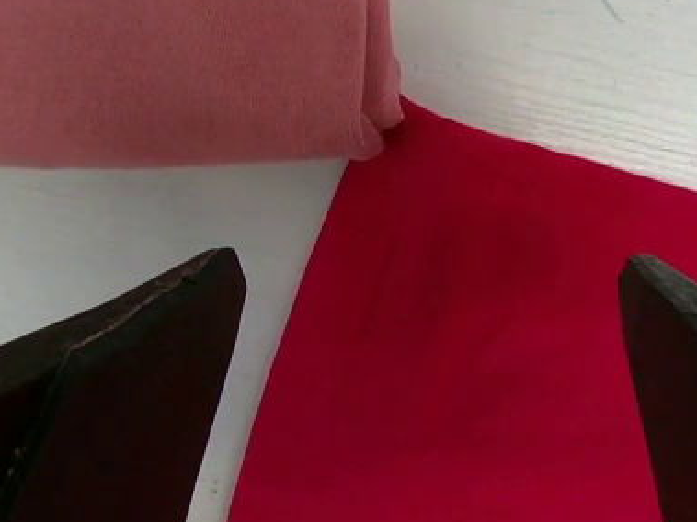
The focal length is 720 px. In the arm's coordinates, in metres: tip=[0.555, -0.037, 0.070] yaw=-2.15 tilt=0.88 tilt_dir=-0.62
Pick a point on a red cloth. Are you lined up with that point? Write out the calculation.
Red cloth: pixel (449, 471)
Going straight down, the gripper lands at: (426, 249)
Gap right in the picture ≈ 0.007 m
Gap up in the picture ≈ -0.062 m
Picture right, in the arm's axes = (cos(yaw), sin(yaw)) = (cos(-2.15), sin(-2.15)) = (-0.547, -0.837)
Picture up, in the arm's axes = (-sin(yaw), cos(yaw)) = (0.837, -0.547)
Move = gap right · picture right + gap up · picture up = 0.007 · (-0.547, -0.837) + (-0.062) · (0.837, -0.547) = (-0.056, 0.028) m
Goal = tip + move = (0.555, -0.037) + (-0.056, 0.028) = (0.499, -0.009) m
Length of the move = √((-0.056)² + 0.028²) = 0.063 m
Lined up (within 0.02 m)? 0.063 ≥ 0.02, so no
